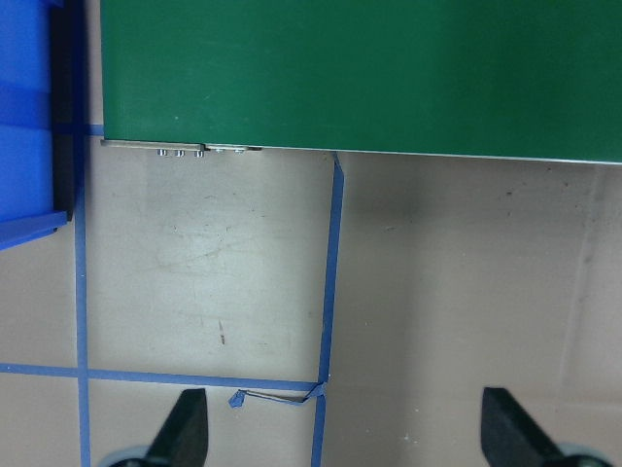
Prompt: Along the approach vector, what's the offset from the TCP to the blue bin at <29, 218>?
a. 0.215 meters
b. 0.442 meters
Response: a. 0.215 meters

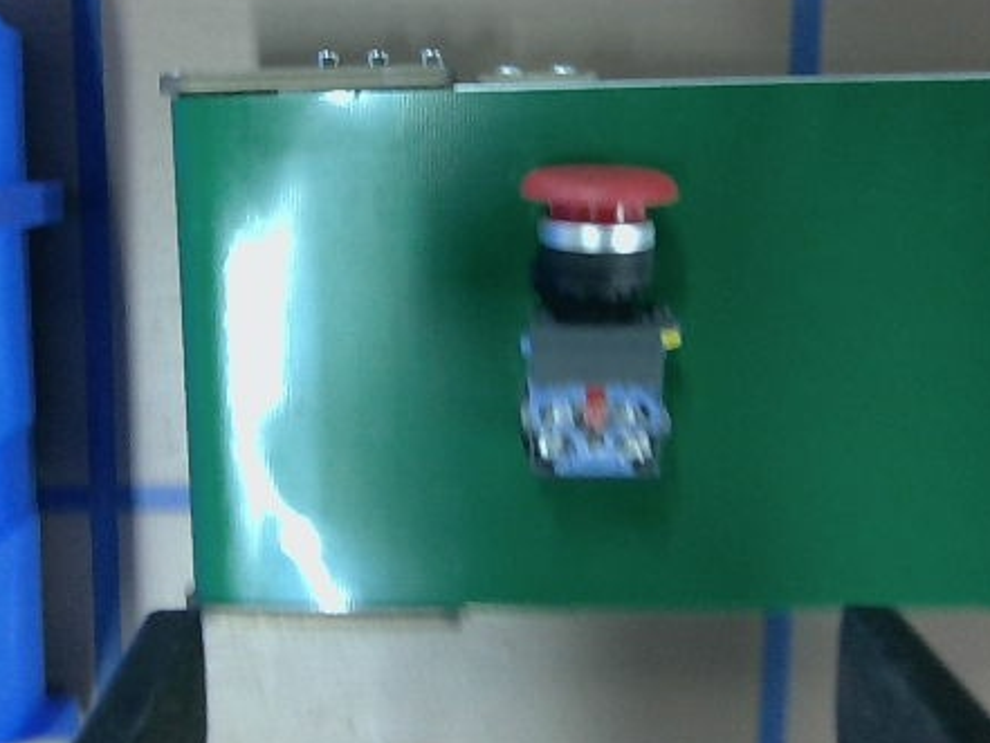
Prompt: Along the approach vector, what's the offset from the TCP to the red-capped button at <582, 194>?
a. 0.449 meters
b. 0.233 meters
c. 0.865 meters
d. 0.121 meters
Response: d. 0.121 meters

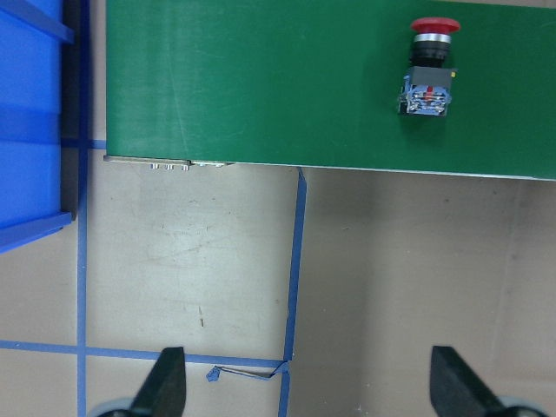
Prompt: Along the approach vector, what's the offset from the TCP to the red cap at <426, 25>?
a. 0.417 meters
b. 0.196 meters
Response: b. 0.196 meters

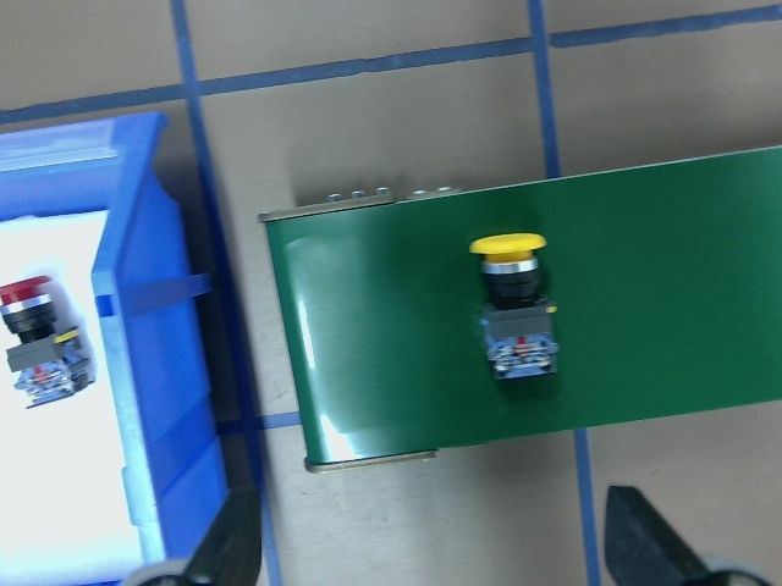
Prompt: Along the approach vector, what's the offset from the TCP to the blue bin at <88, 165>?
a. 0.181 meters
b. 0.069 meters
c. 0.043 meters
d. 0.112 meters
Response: a. 0.181 meters

